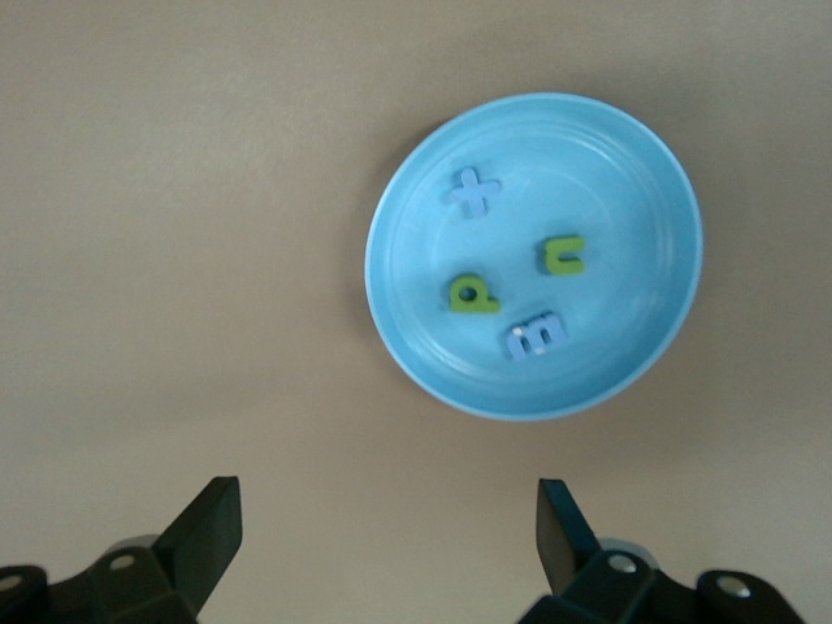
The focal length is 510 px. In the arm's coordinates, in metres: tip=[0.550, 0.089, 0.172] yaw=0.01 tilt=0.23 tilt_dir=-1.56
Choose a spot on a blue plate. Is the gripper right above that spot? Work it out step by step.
Blue plate: pixel (536, 239)
Spot straight below the gripper: (403, 334)
Error right in the picture ≈ 0.085 m
Error up in the picture ≈ 0.057 m
Picture right, in the arm's axes = (cos(yaw), sin(yaw)) = (cos(0.01), sin(0.01)) = (1.000, 0.010)
Picture up, in the arm's axes = (-sin(yaw), cos(yaw)) = (-0.010, 1.000)
Move = error right · picture right + error up · picture up = 0.085 · (1.000, 0.010) + 0.057 · (-0.010, 1.000) = (0.084, 0.058) m
New position = tip + move = (0.550, 0.089) + (0.084, 0.058) = (0.634, 0.147) m
Length of the move = √(0.084² + 0.058²) = 0.102 m
Lined up (within 0.02 m)? 0.102 ≥ 0.02, so no
